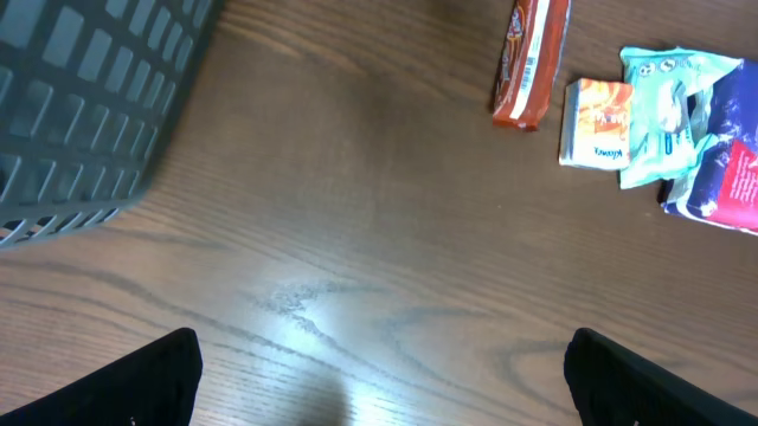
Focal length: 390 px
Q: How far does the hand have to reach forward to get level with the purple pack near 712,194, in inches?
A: 8.3 inches
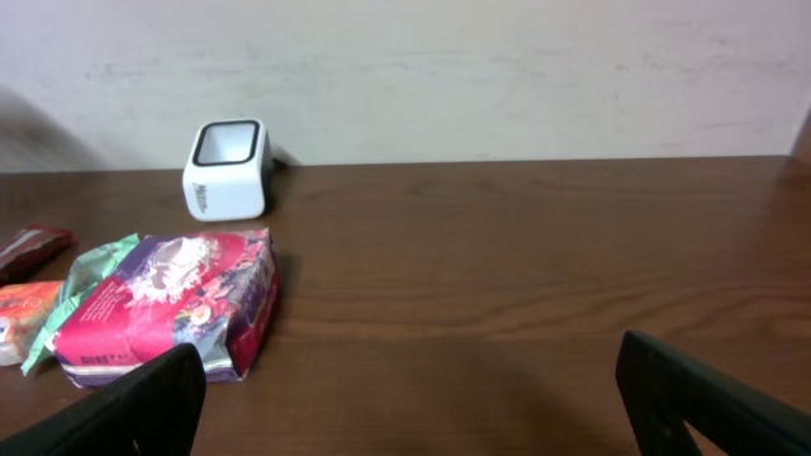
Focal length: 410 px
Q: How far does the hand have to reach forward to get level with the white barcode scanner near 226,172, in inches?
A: 14.5 inches
